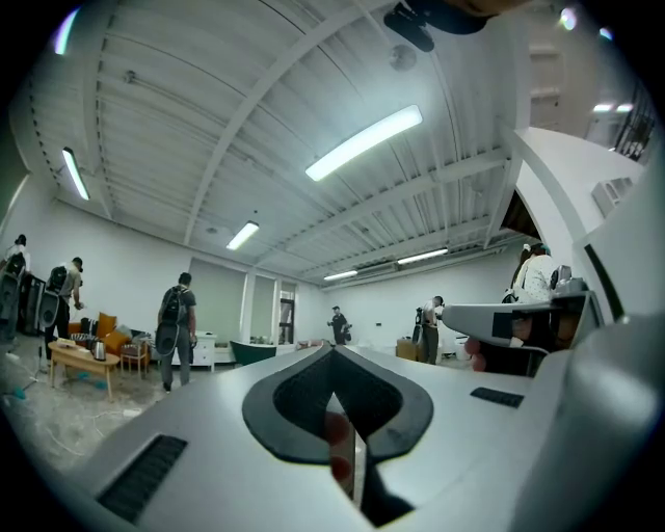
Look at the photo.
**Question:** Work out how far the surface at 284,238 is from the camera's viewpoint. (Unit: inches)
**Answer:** 128.2 inches

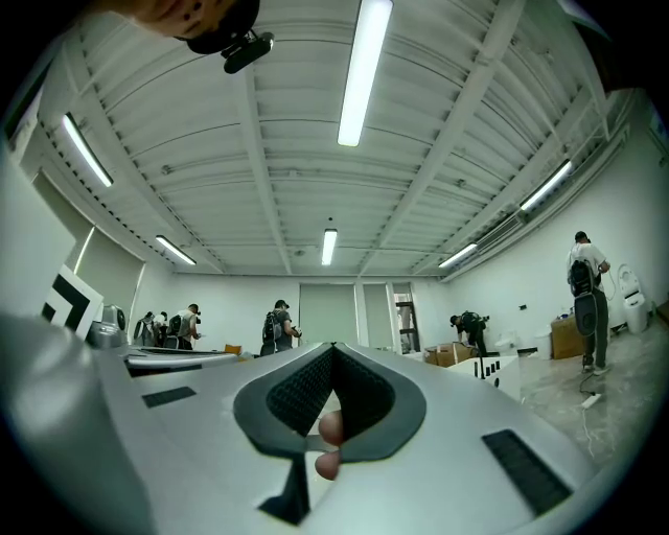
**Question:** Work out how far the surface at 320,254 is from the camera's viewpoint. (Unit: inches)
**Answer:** 140.7 inches

